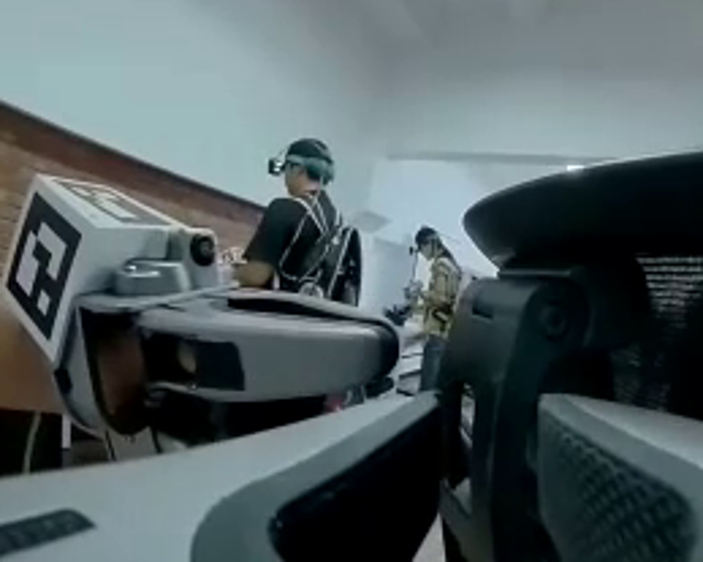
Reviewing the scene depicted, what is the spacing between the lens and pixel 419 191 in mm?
4180

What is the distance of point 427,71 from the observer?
3856 millimetres

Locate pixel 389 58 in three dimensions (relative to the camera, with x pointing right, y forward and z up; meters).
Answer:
(0.325, 4.133, 2.449)

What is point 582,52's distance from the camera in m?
2.946

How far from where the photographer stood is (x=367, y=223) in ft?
13.937

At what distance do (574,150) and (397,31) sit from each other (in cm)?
237.3

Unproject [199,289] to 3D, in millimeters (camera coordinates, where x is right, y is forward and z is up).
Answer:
(-84, 237, -6)

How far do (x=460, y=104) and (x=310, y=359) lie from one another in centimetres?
400.7

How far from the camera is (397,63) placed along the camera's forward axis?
4.078m

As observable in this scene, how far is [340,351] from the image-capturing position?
176 millimetres

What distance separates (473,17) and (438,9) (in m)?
0.382

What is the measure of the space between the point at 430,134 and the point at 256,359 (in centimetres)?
401.1

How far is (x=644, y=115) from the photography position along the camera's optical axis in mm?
2675

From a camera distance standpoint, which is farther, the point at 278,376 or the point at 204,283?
the point at 204,283

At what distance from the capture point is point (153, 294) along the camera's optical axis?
0.204m

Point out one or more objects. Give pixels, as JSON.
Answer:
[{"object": "matching black frame bar", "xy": [498, 419]}]
